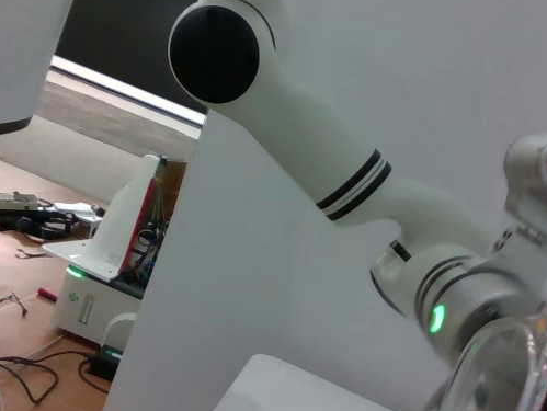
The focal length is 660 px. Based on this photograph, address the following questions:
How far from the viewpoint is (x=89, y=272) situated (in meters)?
2.048

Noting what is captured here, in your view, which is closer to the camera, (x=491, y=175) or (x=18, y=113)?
(x=18, y=113)

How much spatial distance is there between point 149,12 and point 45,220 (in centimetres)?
181.2

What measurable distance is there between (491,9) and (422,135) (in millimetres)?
143

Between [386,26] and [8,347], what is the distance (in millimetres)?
1624

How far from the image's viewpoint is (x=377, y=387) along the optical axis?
76.4cm

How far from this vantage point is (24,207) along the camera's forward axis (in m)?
2.884

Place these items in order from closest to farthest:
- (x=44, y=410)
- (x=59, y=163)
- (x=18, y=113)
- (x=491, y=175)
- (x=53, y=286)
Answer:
(x=18, y=113), (x=491, y=175), (x=44, y=410), (x=53, y=286), (x=59, y=163)

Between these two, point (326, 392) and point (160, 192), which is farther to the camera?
point (160, 192)

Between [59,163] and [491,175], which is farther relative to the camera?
[59,163]

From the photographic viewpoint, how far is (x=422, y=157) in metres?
0.721

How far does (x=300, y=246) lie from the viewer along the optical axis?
768mm

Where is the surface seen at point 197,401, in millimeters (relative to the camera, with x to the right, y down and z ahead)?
(-95, 246, 829)

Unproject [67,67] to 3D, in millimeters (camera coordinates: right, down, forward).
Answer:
(-1339, -897, 4343)

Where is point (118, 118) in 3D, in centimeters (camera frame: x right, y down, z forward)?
(-100.6, -56.4, 433.1)

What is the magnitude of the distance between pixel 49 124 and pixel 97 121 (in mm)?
361

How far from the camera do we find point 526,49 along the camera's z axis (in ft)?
2.244

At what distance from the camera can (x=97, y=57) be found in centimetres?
429.2

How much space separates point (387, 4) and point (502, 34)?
0.122m

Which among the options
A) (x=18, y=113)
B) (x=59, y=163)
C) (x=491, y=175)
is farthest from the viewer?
(x=59, y=163)

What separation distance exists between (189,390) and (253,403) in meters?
0.224

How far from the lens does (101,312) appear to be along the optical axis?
81.24 inches

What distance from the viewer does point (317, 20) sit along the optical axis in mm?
733
